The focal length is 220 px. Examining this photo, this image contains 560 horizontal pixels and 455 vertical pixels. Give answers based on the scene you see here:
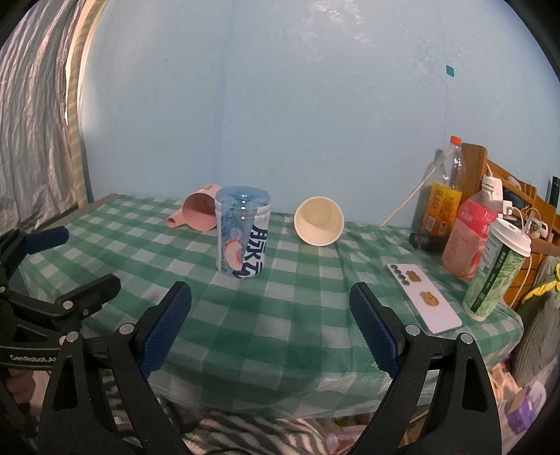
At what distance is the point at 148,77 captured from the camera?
408mm

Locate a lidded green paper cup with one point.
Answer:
(497, 270)

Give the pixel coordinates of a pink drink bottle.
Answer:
(469, 242)

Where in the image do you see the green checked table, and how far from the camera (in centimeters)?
[298,315], 22.4 centimeters

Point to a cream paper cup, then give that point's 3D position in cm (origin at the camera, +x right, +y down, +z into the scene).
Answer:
(319, 221), at (7.9, -0.6, 38.6)

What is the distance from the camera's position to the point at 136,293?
0.22 metres

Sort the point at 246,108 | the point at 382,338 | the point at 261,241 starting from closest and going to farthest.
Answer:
the point at 382,338, the point at 261,241, the point at 246,108

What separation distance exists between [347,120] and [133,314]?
1.671ft

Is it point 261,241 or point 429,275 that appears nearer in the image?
point 261,241

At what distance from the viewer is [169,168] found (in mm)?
473

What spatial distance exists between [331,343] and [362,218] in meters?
0.35

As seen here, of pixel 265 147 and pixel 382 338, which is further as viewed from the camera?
pixel 265 147

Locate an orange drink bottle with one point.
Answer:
[445,196]

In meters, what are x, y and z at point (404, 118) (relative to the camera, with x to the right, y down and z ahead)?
(0.305, -0.252, 0.403)

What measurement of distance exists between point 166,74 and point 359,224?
2.025ft

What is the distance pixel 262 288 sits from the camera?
0.857 feet

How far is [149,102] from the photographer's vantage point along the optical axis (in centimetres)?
42.8

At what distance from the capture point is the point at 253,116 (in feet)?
1.41

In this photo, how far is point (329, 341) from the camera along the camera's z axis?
190 millimetres

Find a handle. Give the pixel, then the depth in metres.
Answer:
(198, 212), 0.400 metres

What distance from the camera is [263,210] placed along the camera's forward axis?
247mm

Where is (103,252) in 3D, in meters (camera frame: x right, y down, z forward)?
(-0.288, 0.046, 0.277)

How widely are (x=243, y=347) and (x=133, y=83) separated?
673 millimetres
